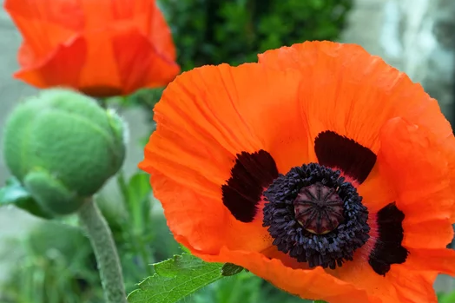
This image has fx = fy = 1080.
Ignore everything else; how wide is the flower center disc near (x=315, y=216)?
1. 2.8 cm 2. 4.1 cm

2. 4.1 cm

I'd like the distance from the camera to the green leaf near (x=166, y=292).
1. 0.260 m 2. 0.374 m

2. 0.374 m

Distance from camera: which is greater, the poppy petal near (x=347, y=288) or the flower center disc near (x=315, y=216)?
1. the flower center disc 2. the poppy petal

1. the flower center disc

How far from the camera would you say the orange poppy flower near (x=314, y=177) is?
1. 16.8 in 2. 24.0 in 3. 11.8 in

1. 16.8 in

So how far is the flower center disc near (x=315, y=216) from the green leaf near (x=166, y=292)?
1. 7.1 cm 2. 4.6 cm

1. 7.1 cm

